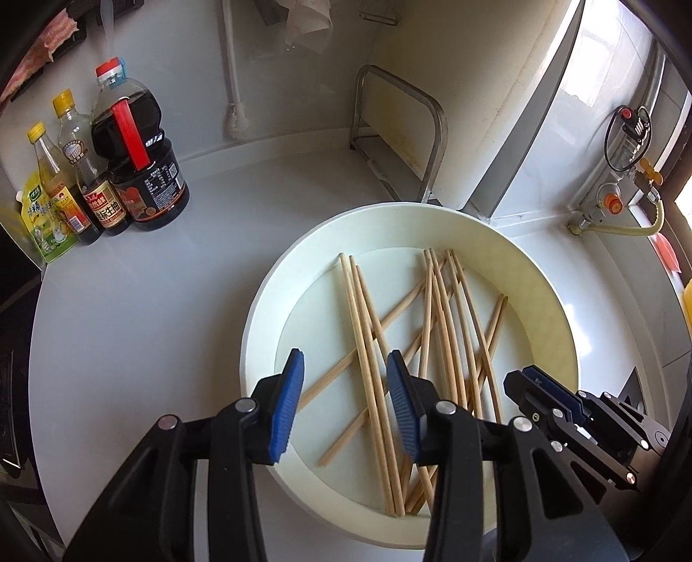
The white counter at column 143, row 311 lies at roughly 9.8 inches from the camera.
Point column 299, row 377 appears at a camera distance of 4.3 inches.
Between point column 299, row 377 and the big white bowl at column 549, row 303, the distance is 9.8 inches.
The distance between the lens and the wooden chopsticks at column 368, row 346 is 8.5 inches.
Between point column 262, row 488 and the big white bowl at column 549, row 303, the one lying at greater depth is the big white bowl at column 549, row 303.
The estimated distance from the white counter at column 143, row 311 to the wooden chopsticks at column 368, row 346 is 10.4 inches.
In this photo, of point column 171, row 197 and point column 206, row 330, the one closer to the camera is point column 206, row 330.
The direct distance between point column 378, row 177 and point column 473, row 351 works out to 10.3 inches.
